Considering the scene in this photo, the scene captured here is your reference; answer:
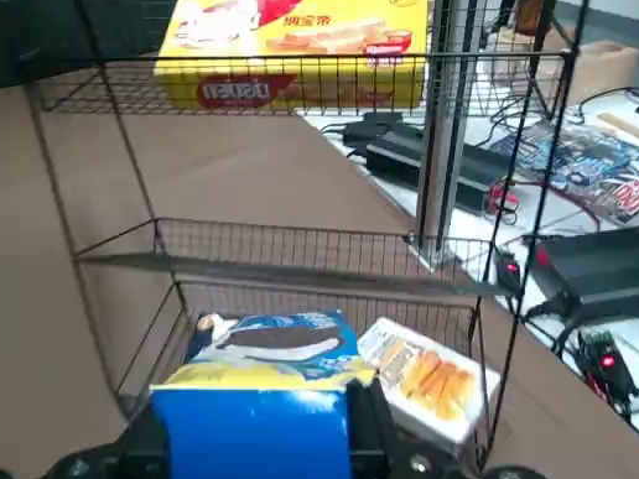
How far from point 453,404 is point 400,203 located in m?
0.436

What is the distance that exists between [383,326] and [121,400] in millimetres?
333

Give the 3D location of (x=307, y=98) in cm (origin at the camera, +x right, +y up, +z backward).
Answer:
(-0.9, 10.4, -35.5)

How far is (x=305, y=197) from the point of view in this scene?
88.6 cm

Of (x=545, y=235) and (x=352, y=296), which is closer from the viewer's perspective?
(x=352, y=296)

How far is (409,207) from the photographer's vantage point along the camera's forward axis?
85.6cm

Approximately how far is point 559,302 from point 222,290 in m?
0.470

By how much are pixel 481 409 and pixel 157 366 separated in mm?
395

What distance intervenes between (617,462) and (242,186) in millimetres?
711

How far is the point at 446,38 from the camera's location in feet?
1.726

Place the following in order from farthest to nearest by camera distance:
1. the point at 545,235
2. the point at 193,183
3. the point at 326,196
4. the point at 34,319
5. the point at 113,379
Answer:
the point at 193,183 > the point at 326,196 > the point at 545,235 > the point at 34,319 > the point at 113,379

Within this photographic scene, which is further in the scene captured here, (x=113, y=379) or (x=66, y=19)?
(x=66, y=19)

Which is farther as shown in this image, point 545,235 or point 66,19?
point 66,19

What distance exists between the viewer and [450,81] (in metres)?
0.574

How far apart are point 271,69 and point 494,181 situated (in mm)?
574

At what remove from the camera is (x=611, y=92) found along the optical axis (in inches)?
45.21

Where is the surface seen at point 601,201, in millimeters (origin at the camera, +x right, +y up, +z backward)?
(480, 65, -832)

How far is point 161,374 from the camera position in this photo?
60.2cm

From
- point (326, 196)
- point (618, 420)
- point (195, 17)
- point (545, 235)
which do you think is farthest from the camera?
point (326, 196)

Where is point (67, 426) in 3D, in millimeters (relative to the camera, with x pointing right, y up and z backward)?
(-303, -225, -555)

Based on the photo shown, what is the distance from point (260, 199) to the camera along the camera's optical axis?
0.887m

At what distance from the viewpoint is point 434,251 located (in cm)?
74.1

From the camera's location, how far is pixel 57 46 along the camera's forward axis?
1.426m
